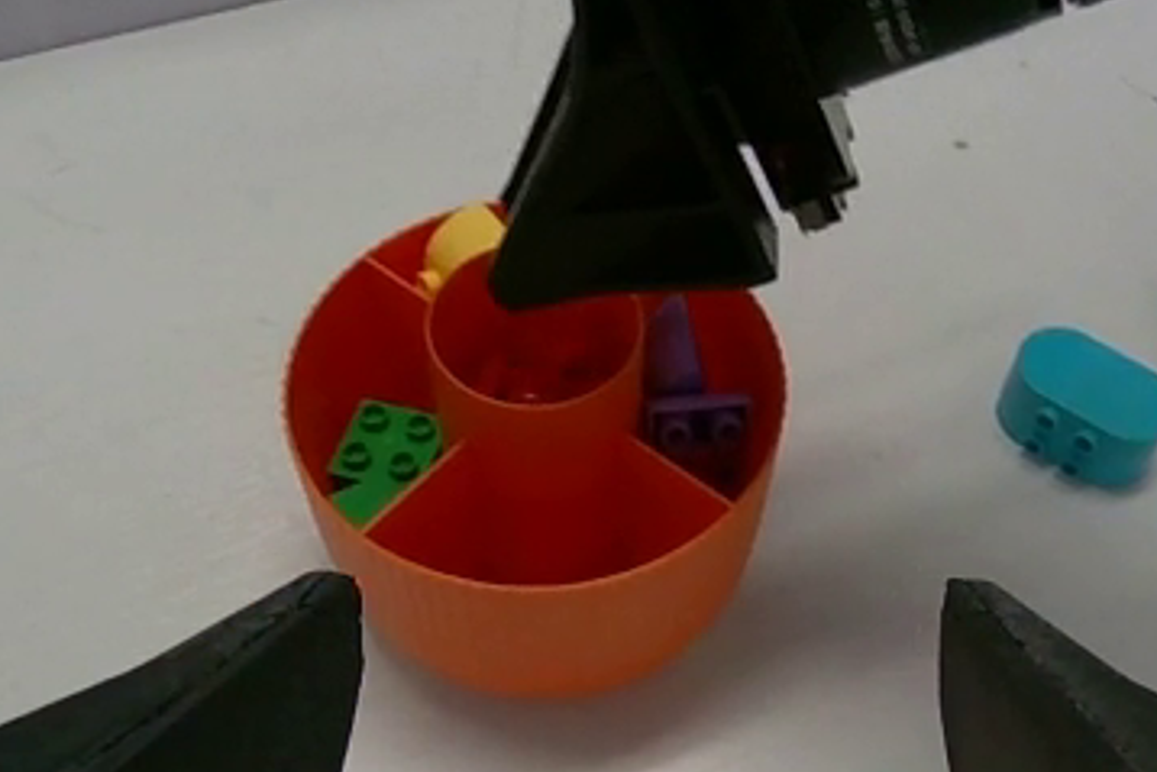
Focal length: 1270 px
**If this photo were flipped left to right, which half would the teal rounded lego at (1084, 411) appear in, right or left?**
left

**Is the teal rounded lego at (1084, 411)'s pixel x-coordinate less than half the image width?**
no

